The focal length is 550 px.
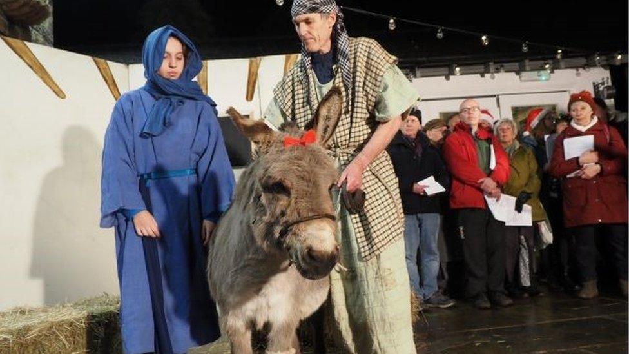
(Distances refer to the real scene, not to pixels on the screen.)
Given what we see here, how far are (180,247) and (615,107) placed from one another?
27.5ft

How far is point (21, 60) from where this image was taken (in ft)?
16.8

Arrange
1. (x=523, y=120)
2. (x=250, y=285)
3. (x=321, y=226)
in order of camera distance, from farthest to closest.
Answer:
(x=523, y=120)
(x=250, y=285)
(x=321, y=226)

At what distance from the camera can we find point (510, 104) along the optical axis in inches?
357

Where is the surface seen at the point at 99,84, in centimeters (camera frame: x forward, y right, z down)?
(587, -228, -98)

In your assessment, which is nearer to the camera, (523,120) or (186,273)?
(186,273)

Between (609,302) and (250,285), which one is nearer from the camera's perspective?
(250,285)

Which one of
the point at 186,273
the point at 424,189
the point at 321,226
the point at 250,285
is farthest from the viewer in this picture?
the point at 424,189

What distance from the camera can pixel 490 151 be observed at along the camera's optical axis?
239 inches

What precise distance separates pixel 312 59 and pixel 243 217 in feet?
2.90

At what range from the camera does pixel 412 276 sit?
19.8 feet

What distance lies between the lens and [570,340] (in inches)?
171

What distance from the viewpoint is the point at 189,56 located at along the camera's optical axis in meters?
3.27

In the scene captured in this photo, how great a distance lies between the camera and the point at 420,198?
6152 mm

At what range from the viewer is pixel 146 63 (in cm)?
310

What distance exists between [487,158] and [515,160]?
23.2 inches

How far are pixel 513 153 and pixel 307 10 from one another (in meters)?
4.63

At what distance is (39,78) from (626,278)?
640cm

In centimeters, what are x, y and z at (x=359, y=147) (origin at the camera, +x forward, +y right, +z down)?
(272, 22, -15)

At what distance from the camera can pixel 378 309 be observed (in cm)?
262

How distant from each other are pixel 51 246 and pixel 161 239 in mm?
2781

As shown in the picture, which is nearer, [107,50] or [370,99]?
[370,99]

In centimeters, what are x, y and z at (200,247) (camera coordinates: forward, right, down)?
(312, -64, 40)
